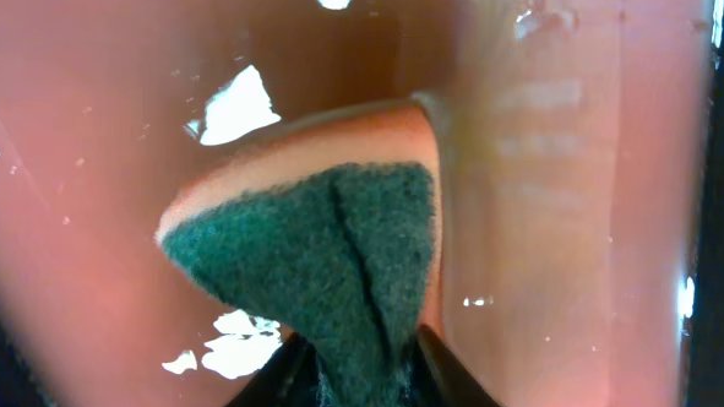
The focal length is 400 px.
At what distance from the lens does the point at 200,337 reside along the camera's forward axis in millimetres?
100

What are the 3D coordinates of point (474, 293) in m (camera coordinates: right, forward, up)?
(0.029, 0.103, -0.023)

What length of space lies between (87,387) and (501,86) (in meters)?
0.126

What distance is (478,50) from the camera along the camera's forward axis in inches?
3.22

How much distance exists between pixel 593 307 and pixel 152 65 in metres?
0.122

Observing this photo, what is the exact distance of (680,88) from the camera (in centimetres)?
8.8

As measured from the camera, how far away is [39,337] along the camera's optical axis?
0.096m

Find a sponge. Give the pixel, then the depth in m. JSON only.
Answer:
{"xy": [305, 249], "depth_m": 0.077}

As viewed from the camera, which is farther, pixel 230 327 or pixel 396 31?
pixel 230 327

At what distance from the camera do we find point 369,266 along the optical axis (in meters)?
0.077

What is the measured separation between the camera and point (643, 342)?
0.114 metres

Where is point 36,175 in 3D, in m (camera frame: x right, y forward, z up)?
(-0.069, 0.083, 0.006)

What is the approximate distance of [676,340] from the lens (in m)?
0.115

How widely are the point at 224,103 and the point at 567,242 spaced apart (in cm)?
8.8

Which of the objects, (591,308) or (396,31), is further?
(591,308)

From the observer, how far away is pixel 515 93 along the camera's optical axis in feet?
0.281

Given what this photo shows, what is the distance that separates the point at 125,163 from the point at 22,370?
6.2 cm

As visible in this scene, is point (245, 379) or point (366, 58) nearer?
point (366, 58)
